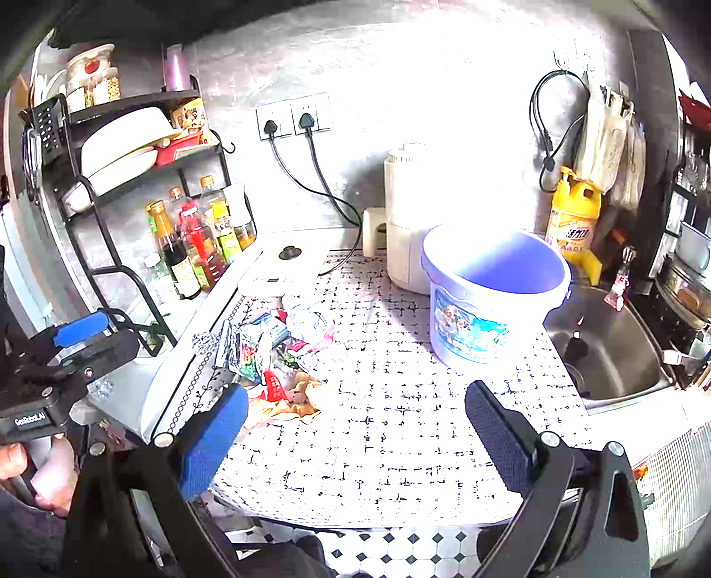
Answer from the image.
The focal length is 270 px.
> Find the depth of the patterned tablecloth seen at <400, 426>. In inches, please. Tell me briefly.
12.3 in.
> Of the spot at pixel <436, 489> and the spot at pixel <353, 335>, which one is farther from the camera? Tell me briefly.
My answer is the spot at pixel <353, 335>.
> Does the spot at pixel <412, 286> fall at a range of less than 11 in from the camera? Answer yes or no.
no
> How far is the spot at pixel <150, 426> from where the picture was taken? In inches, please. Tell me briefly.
Looks like 12.3 in.
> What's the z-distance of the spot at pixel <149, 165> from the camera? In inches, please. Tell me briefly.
Approximately 13.3 in.
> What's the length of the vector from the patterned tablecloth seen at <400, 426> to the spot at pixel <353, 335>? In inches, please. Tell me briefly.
approx 7.0 in
